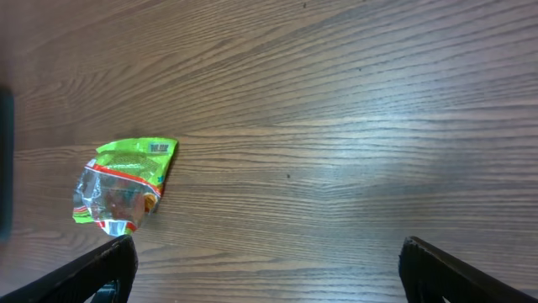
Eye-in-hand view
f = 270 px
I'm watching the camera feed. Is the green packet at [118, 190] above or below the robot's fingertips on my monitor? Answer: above
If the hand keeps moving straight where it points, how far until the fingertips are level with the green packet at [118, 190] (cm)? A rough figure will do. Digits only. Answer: 24
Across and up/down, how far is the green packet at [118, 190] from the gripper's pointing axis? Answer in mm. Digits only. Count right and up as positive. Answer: (-204, -133)
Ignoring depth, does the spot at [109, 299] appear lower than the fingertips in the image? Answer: yes
